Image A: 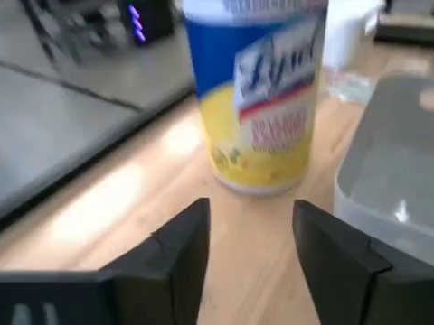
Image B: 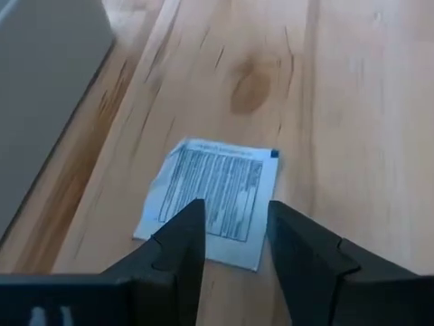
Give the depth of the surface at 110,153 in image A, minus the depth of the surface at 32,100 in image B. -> 24.7 cm.
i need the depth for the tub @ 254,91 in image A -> 21.0 cm.
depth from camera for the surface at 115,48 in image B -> 17.4 cm.
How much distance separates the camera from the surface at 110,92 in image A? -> 259.1 cm.
